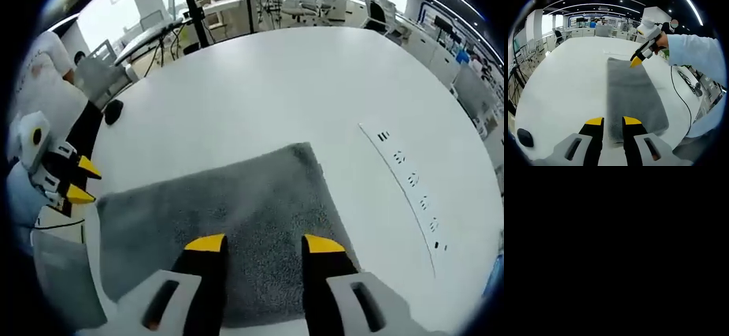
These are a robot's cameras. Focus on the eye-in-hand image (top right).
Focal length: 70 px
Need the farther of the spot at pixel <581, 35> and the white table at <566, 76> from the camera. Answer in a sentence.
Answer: When the spot at pixel <581, 35> and the white table at <566, 76> are compared by camera distance, the farther is the spot at pixel <581, 35>.
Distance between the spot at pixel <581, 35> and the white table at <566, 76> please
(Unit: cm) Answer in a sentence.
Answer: Measured in 3D, the distance from the spot at pixel <581, 35> to the white table at <566, 76> is 254.8 centimetres.
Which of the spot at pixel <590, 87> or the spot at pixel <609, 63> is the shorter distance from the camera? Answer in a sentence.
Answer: Of the spot at pixel <590, 87> and the spot at pixel <609, 63>, nearest the camera position is the spot at pixel <590, 87>.
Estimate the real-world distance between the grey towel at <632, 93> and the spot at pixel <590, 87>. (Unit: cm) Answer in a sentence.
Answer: The vector from the grey towel at <632, 93> to the spot at pixel <590, 87> has a length of 13.9 centimetres.
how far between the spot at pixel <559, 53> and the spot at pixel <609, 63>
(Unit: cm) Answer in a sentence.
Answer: Taking depth into account, the spot at pixel <559, 53> and the spot at pixel <609, 63> are 38.4 centimetres apart.
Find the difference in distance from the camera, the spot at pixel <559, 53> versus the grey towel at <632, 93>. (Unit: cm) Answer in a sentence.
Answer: With the grey towel at <632, 93> set to zero depth, the spot at pixel <559, 53> sits at 13.4 centimetres.
